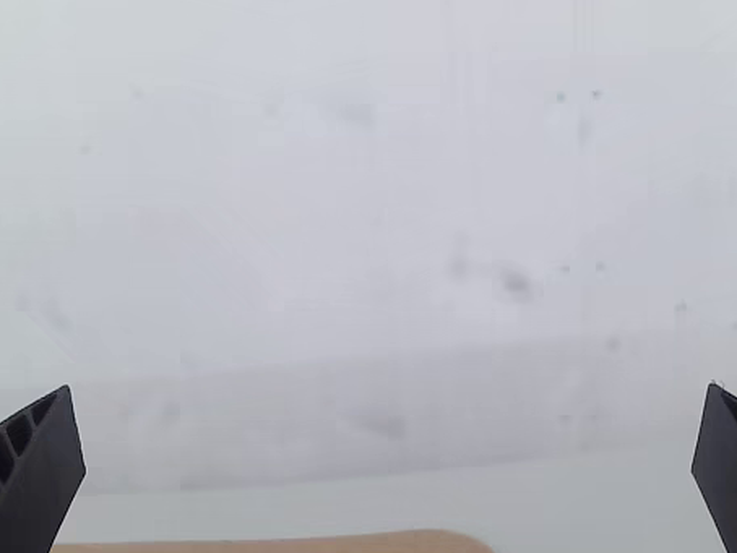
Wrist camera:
When pixel (x=440, y=305) and pixel (x=336, y=495) are compared by distance to the camera, the closer is pixel (x=336, y=495).
Pixel (x=393, y=7) sits 0.682 metres from the camera.
distance from pixel (x=336, y=495) to pixel (x=356, y=192) is roughly 0.310 metres
In camera coordinates, pixel (x=356, y=192) has a depth of 0.747 metres.
From where the picture was taken, pixel (x=260, y=77) is about 0.708 metres away.
The depth at pixel (x=354, y=386) is 0.820 metres.
The distance between the lens and pixel (x=549, y=205) is 0.746 metres.
